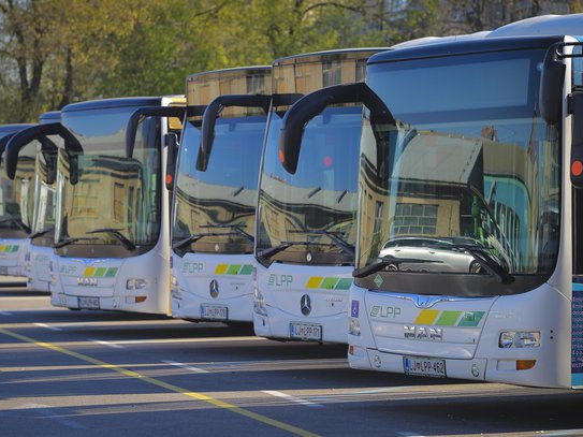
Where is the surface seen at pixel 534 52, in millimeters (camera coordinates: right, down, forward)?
(1814, -1244, 10975)

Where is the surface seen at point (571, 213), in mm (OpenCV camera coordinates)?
(2089, -40, 10948)

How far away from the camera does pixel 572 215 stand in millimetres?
10948

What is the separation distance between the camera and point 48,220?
2391cm

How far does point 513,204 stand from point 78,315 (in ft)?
42.6

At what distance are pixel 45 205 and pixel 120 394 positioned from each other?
11657 mm

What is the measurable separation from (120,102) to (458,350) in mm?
9270

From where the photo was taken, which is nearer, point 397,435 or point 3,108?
point 397,435

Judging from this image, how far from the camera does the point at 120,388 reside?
13103 mm

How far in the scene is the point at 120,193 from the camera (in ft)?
62.0

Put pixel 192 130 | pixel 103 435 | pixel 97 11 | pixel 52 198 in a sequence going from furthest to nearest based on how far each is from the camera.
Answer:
1. pixel 97 11
2. pixel 52 198
3. pixel 192 130
4. pixel 103 435

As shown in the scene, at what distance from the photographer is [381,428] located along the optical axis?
10.8 meters

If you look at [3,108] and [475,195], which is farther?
[3,108]

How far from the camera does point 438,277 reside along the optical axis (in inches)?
444

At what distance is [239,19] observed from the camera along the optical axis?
47.6 meters

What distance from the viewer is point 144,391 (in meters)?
12.9

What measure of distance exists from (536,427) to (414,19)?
116ft

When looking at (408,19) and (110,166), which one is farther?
(408,19)

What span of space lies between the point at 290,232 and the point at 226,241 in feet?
7.13

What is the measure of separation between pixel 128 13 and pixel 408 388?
106 ft

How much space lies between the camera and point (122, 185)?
62.1 feet

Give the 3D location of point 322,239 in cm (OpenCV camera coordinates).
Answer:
(31, 21, 1462)

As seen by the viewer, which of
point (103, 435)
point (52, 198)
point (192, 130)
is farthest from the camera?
point (52, 198)
